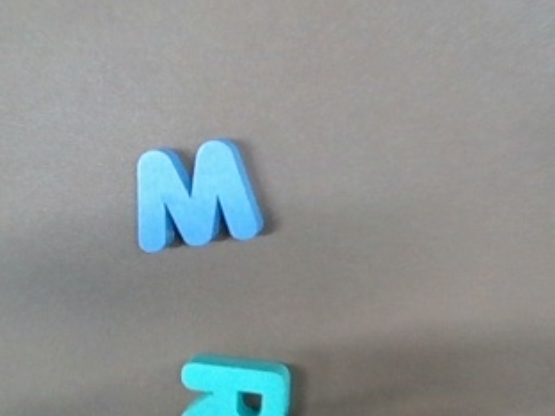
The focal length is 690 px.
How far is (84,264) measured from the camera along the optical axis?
232mm

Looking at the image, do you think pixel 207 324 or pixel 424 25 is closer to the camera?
pixel 424 25

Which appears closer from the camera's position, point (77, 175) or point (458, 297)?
point (458, 297)

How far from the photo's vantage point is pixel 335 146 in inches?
8.25

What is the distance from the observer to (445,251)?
20.7 centimetres

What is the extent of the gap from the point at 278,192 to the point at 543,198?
3.13 inches

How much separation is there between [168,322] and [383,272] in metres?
0.073

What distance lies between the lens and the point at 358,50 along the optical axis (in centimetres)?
20.4

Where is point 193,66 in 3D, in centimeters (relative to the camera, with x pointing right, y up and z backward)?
(-2.6, 4.4, -21.5)

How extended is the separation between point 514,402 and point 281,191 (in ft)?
0.318

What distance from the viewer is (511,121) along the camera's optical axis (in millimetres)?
198

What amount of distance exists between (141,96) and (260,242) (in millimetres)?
60

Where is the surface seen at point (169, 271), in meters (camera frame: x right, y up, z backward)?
(-0.035, -0.021, -0.226)

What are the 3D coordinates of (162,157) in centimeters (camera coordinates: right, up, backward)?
(-3.5, 1.5, -21.2)

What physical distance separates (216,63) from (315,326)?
0.289 ft

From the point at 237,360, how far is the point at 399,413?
5.4 cm

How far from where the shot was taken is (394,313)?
21.2 cm

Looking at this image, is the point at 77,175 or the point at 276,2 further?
the point at 77,175

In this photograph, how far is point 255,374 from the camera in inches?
8.54

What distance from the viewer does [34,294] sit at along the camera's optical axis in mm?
237

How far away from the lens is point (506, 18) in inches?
7.64
